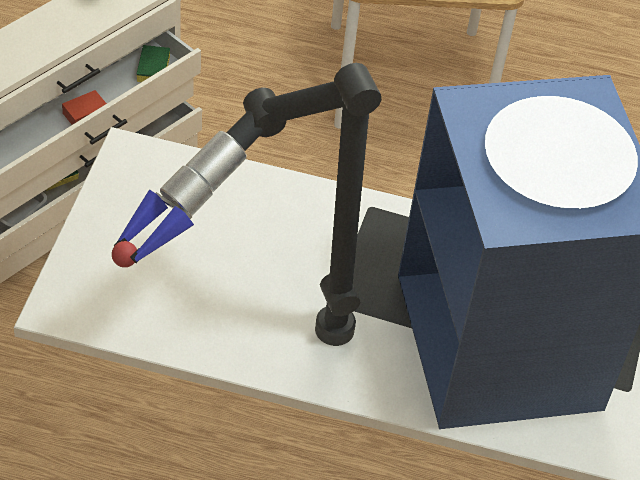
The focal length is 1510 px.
Q: In this image, is the ball at x=123, y=254 over 4 m away from the camera? (yes/no)
A: no
Q: Which one's further back, the plate at x=561, y=152 or the surface at x=254, y=444? Answer in a sentence.
A: The surface at x=254, y=444 is further.
Q: Estimate the true distance between the ball at x=123, y=254 and the surface at x=353, y=291. Answer in a sentence.
A: I'd say 0.45 m.
Q: From the plate at x=561, y=152, how far is the surface at x=254, y=444? Tell me briefly.
A: 1.27 m or so.
Q: Can you estimate how far the surface at x=432, y=446 is from the surface at x=568, y=177? Tell me briefly.
A: Roughly 1.21 m.
Q: distance camera the surface at x=432, y=446
Answer in a sentence.
A: That's 3.32 m.
Q: In this picture, how far from the camera is the surface at x=353, y=291? Tell me briefly.
A: 2.53 m from the camera.
Q: How far off is the surface at x=253, y=424 from the surface at x=323, y=325? Answer in a sentence.
A: The distance is about 0.79 m.
